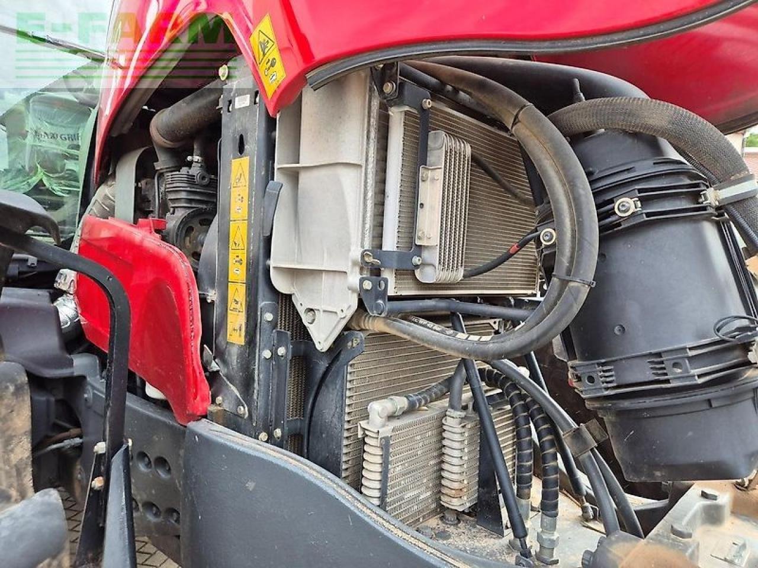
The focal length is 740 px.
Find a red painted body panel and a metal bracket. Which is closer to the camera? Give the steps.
Red painted body panel: at (150, 309), depth ≈ 144.0 cm
Metal bracket: at (421, 107), depth ≈ 122.4 cm
Comparison: 122.4 < 144.0
Closer to the camera: metal bracket
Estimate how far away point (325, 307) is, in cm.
127.5
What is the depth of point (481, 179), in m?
1.388
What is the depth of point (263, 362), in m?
1.314
